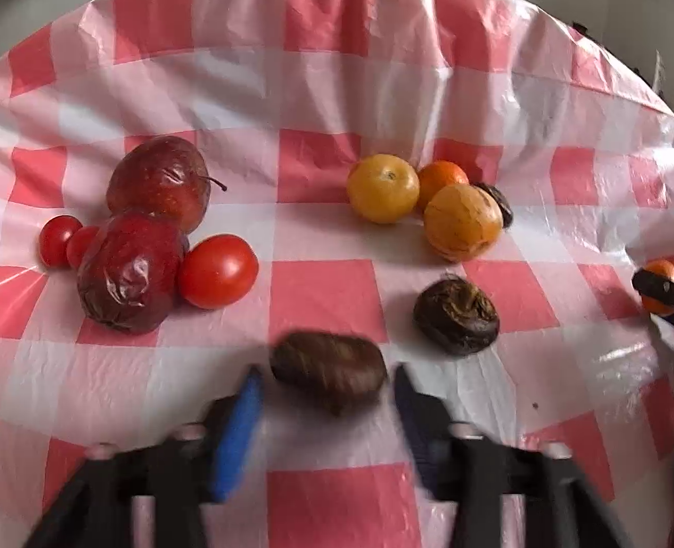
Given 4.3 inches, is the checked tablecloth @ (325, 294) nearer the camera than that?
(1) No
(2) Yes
(1) No
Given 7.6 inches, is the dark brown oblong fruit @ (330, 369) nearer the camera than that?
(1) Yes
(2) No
(1) Yes
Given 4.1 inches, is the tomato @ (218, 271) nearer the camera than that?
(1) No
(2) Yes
(1) No
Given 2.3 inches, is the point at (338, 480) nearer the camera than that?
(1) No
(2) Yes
(1) No
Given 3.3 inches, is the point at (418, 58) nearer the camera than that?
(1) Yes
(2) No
(2) No
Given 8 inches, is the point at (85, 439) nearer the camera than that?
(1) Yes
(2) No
(1) Yes
